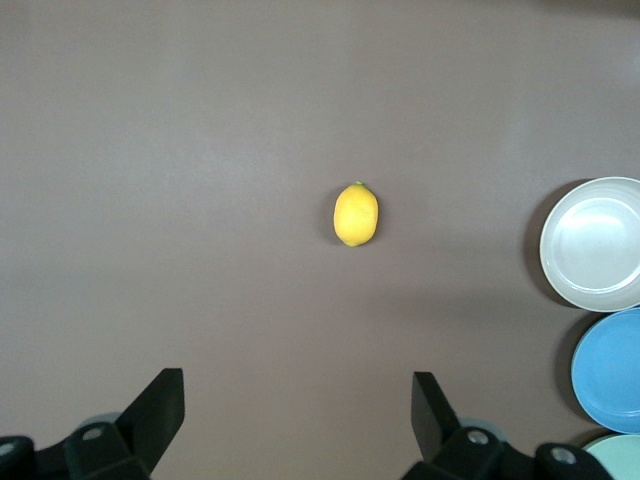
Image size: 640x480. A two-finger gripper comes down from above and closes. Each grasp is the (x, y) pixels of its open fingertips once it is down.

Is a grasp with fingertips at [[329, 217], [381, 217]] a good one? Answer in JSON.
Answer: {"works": true}

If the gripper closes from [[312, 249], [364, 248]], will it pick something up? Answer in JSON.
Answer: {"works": false, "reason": "slips"}

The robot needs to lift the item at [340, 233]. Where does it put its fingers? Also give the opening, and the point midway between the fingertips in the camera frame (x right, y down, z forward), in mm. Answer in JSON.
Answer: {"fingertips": [[327, 213], [383, 214]], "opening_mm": 82, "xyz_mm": [47, -44, 565]}

